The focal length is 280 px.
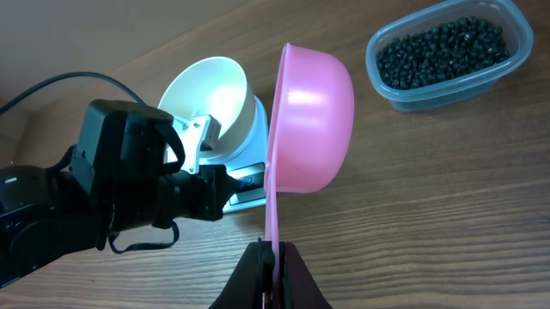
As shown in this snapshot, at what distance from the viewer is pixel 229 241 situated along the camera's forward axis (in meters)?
0.426

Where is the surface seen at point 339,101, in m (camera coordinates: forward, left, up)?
(0.103, -0.025, 0.019)

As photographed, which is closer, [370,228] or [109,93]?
[370,228]

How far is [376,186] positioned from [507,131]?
6.35 inches

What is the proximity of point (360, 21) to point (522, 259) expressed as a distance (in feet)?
1.315

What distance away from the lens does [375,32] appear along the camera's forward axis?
1.497 ft

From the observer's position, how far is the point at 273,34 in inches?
21.89

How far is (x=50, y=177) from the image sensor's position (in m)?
0.235

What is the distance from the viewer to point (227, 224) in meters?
0.439

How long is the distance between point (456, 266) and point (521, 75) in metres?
0.249

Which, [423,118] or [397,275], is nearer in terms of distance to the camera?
[397,275]

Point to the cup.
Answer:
(314,121)

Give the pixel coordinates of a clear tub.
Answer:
[443,51]

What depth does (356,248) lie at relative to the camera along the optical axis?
0.349 meters

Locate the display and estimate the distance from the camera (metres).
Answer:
(251, 182), 0.425 metres

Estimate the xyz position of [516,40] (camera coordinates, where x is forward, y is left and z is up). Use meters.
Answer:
(0.299, -0.264, 0.123)

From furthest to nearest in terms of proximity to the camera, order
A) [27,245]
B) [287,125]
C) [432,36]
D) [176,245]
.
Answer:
[176,245]
[432,36]
[27,245]
[287,125]

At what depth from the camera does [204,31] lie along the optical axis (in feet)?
2.164

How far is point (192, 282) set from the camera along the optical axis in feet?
1.400

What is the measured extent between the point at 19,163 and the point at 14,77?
248 millimetres
